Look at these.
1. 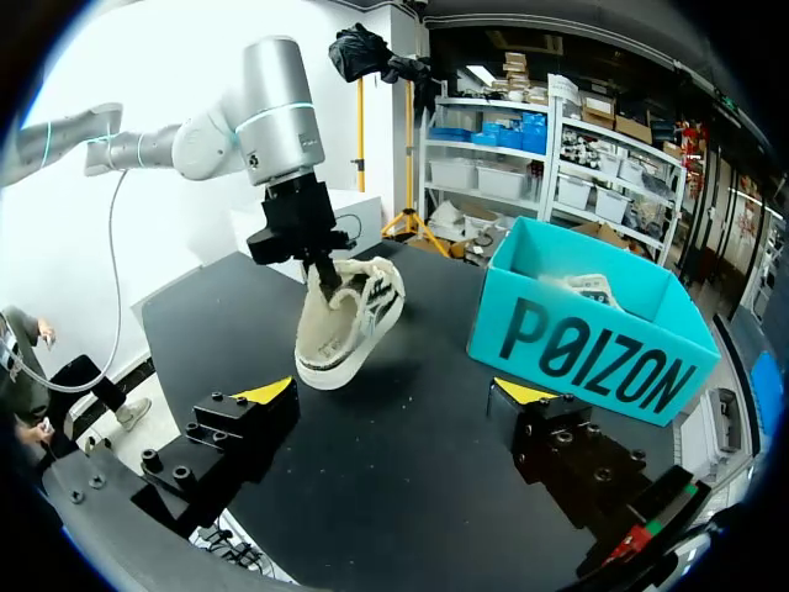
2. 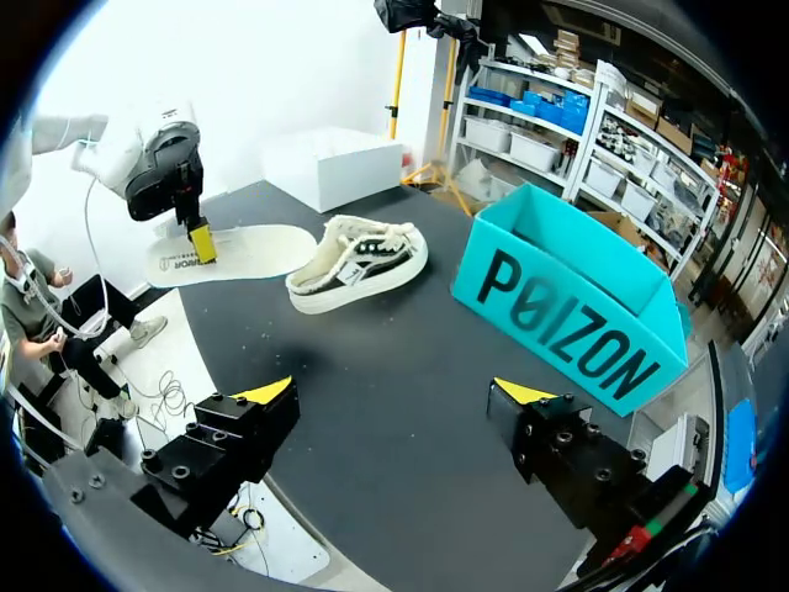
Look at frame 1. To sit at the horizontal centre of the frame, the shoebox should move left.
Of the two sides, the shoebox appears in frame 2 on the right.
